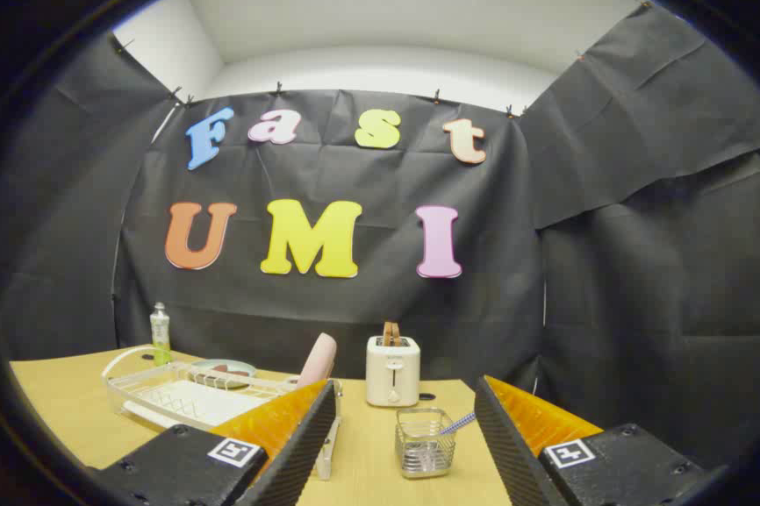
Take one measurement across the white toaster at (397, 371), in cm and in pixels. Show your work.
Real size ≈ 11.7 cm
Edge pixels: (365, 370), (419, 372)
Size in the image = √((419 - 365)² + (372 - 370)²) = 54 px
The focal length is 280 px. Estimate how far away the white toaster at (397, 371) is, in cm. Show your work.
Depth = focal length × real size / size in the image = 280 × 11.7 / 54 = 60.7 cm
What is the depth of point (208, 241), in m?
0.815
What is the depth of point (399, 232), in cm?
98.1
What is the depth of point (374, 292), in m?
0.927
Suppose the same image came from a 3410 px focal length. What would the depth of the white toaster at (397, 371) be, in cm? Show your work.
Depth = focal length × real size / size in the image = 3410 × 11.7 / 54 = 738.8 cm
